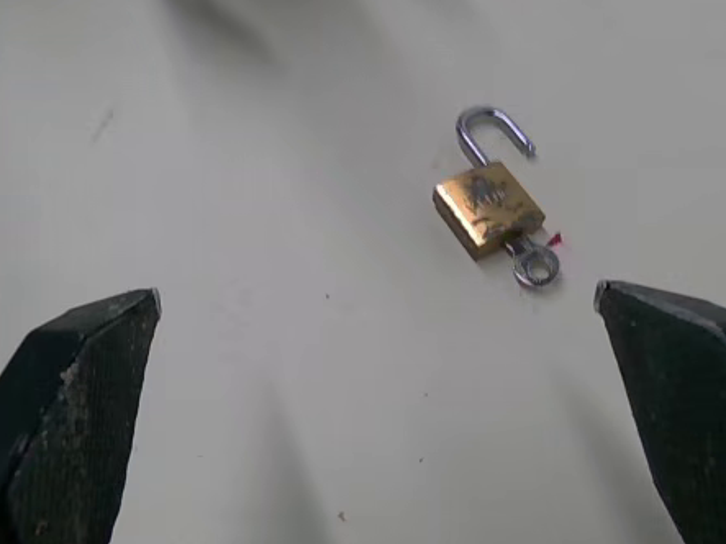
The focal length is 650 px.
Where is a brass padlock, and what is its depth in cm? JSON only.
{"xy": [489, 210], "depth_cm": 18.2}
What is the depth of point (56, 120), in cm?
22.7
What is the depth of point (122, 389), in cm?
8.5
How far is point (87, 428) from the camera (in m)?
0.07
